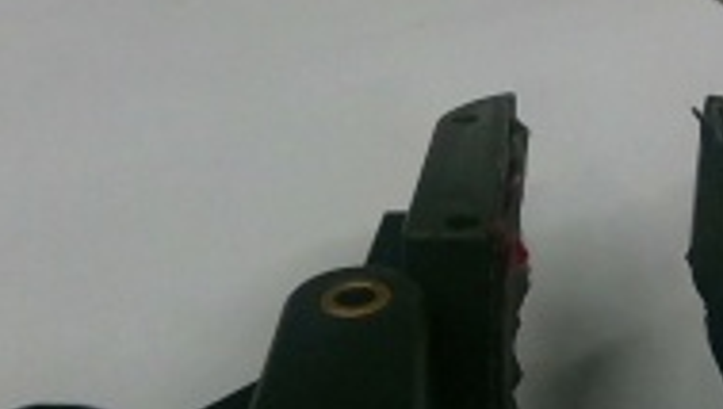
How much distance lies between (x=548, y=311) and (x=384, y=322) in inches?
2.66

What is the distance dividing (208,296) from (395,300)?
0.077 metres

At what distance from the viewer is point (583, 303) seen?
0.413ft

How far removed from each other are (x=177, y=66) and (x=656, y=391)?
0.110m

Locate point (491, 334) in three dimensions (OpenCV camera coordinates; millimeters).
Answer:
(11, 11, 69)

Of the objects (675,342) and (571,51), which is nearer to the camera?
(675,342)

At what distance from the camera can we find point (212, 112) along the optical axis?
0.163 meters

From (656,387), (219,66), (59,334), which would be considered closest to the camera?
(656,387)

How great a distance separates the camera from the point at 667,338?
0.393ft

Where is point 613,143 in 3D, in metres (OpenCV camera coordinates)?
(0.045, -0.011, 0.142)

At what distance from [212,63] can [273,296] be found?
56 mm

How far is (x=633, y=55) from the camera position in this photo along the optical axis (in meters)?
0.153

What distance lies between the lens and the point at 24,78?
177mm

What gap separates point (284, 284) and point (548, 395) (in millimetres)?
45

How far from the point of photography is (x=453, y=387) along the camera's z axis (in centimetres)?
7.1

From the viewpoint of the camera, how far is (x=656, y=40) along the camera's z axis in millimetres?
155

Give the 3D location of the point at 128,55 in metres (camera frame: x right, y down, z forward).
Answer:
(-0.045, -0.030, 0.176)

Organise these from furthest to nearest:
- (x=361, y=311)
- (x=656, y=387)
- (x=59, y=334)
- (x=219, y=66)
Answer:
(x=219, y=66), (x=59, y=334), (x=656, y=387), (x=361, y=311)

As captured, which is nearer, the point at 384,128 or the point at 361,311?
the point at 361,311

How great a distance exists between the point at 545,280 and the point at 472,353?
6.2 centimetres

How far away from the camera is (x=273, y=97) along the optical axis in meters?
0.163

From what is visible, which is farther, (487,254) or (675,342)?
(675,342)

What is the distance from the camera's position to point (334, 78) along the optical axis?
16.3 centimetres
